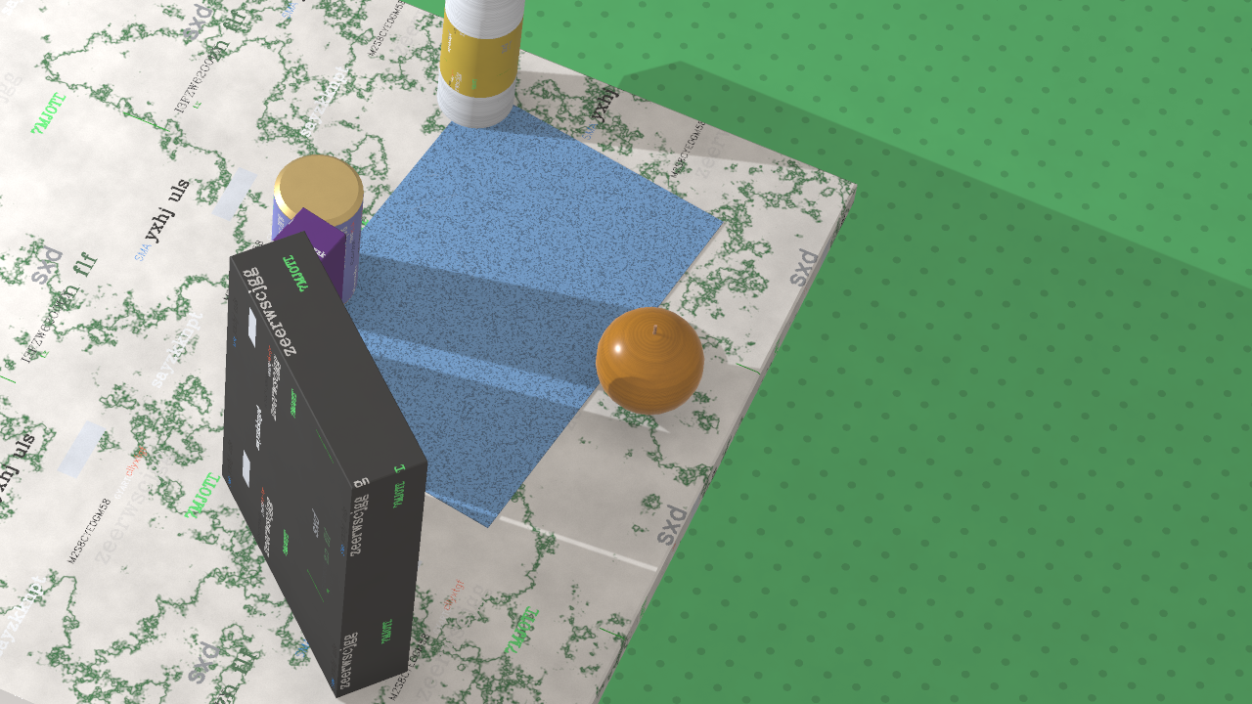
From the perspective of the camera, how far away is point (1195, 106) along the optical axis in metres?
5.158

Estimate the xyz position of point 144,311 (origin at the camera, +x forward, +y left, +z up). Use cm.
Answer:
(384.1, 36.1, 3.0)

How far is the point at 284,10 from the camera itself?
4.007 m

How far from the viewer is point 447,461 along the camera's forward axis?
379.0cm

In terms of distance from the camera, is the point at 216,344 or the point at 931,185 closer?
the point at 216,344

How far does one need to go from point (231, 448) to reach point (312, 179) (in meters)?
0.212

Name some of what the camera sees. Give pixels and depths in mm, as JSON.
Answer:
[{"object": "box", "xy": [322, 463], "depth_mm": 3485}]

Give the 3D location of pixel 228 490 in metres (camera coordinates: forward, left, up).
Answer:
(3.762, 0.292, -0.102)

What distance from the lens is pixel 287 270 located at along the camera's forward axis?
3.527m

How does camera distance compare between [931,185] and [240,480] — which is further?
[931,185]

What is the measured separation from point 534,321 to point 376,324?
120 mm

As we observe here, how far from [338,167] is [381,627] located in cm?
37.0

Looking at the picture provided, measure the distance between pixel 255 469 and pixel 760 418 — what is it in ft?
4.274

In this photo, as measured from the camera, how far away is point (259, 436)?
362.2cm

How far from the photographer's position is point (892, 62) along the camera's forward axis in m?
5.156

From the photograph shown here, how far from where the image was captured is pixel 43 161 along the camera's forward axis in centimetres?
390.9

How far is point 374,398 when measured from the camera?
3.476 m
